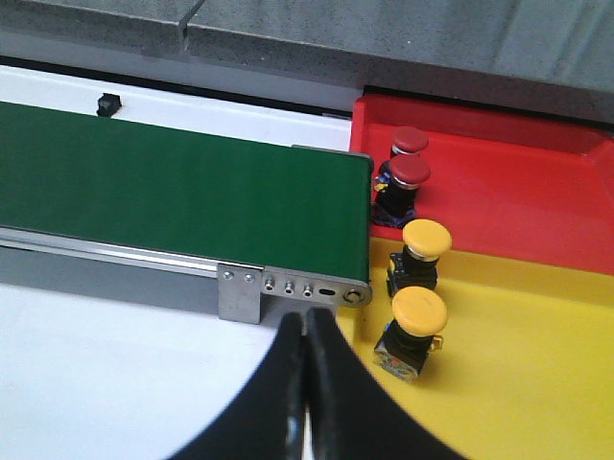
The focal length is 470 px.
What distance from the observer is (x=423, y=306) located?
321 millimetres

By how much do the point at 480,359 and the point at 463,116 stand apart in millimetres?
324

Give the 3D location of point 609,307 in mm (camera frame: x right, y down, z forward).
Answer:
(275, 79, 429)

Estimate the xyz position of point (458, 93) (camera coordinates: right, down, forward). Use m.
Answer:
(0.183, -0.149, 0.564)

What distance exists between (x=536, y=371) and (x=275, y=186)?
257 millimetres

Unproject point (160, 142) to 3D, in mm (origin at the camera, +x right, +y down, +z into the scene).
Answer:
(-130, -70, 430)

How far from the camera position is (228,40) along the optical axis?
55.9 centimetres

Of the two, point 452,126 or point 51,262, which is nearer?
point 51,262

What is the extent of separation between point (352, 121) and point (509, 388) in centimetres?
33.2

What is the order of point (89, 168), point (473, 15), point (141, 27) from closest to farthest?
point (89, 168), point (141, 27), point (473, 15)

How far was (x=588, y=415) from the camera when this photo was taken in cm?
35.4

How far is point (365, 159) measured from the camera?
17.45 inches

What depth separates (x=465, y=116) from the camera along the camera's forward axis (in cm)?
58.9

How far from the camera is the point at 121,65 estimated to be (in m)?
0.616

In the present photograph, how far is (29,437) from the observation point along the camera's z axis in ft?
1.020

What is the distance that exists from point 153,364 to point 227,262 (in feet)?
0.319

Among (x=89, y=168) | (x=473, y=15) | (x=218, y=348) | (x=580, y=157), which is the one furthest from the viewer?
(x=473, y=15)

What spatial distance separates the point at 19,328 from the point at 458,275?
36.7 centimetres

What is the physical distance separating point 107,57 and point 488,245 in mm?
512

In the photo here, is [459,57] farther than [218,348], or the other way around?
[459,57]

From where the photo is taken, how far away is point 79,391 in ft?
1.100

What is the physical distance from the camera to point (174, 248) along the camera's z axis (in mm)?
344

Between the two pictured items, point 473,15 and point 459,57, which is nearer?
point 459,57
